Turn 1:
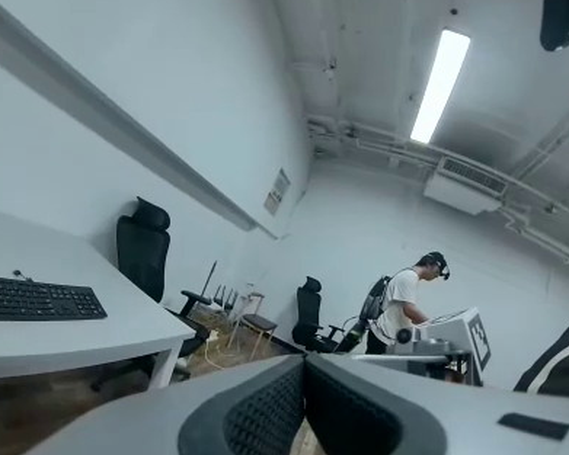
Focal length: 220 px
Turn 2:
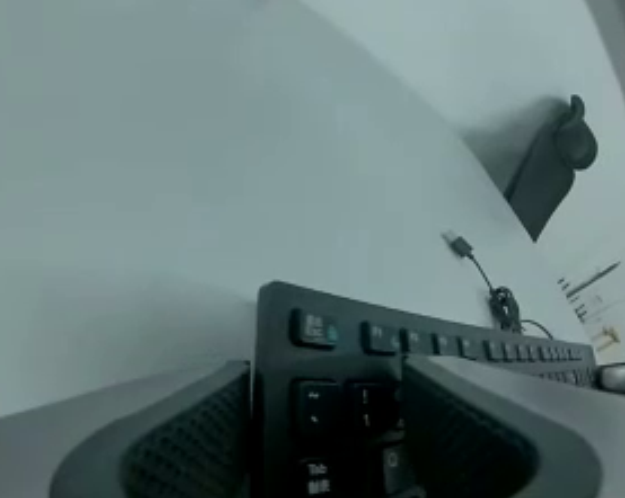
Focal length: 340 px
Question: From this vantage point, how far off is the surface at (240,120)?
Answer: The depth is 0.7ft.

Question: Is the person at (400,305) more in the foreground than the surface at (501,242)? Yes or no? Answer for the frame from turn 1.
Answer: yes

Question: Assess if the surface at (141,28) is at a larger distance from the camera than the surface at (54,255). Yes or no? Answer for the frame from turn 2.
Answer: yes

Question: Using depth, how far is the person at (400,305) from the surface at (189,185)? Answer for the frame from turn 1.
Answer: 6.4ft or so.

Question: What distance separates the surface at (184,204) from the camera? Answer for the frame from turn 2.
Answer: Looks like 0.5ft.

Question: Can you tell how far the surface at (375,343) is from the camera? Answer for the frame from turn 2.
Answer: Around 0.4ft.

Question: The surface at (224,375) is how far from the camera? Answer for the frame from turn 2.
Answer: The depth is 0.3ft.

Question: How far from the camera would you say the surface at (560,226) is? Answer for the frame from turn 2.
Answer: 4.8ft.

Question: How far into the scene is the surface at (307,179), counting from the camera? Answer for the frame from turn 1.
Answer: Close to 11.8ft.

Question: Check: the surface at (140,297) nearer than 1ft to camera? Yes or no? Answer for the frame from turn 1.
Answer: no

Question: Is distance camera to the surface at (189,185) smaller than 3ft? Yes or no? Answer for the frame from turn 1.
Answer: no

